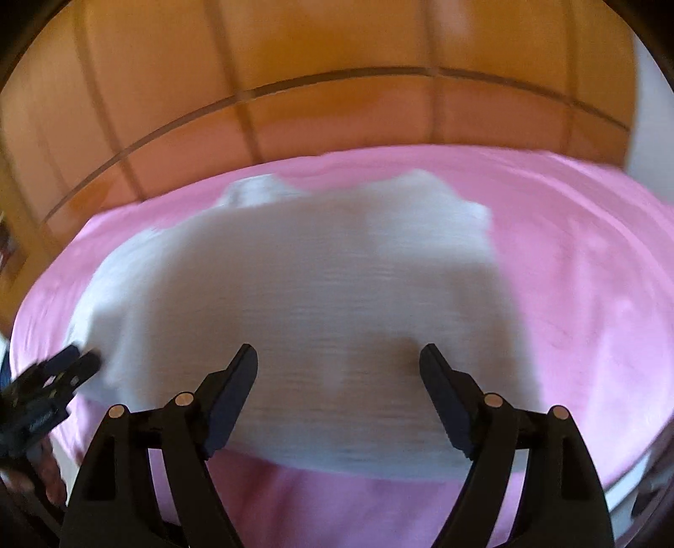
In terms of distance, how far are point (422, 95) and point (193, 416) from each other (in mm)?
569

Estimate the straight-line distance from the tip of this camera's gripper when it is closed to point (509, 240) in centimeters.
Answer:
19.7

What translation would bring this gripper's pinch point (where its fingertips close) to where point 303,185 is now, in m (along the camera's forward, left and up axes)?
(0.246, 0.053, 0.183)

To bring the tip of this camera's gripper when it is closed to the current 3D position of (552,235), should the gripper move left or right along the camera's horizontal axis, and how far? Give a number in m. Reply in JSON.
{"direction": "right", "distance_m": 0.228}

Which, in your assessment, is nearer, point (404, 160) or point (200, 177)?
point (404, 160)

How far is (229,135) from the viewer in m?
0.461

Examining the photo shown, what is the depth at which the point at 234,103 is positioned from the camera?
0.406 meters

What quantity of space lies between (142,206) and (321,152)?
17.80 inches

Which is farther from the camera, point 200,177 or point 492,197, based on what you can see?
point 200,177

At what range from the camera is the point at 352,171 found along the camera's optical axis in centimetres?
37.9

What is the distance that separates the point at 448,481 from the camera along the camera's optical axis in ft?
0.344

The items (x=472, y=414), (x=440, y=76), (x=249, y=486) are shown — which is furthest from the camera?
(x=440, y=76)

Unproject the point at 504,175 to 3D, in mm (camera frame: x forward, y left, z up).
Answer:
(315, -258, 164)

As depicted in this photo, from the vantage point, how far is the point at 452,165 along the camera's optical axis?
1.162ft

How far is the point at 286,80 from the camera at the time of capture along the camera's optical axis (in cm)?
38.0

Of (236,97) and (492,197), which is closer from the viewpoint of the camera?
(492,197)

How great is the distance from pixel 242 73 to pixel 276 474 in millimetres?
591

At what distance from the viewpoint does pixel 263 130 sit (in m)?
0.460

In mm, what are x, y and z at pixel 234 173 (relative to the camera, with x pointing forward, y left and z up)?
(470, 211, 222)

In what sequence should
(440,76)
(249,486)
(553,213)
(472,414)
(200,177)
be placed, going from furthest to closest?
(200,177) → (440,76) → (553,213) → (249,486) → (472,414)

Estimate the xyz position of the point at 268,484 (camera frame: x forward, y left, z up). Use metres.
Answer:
(0.116, 0.041, -0.121)

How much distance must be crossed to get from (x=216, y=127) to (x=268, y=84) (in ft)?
0.487

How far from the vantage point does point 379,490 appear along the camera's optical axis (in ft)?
0.362

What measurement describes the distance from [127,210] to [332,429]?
72.9 centimetres

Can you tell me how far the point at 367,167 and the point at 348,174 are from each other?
4.0 cm

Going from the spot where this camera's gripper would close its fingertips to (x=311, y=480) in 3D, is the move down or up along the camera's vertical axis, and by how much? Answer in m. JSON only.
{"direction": "down", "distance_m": 0.078}

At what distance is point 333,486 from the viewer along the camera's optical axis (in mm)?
114
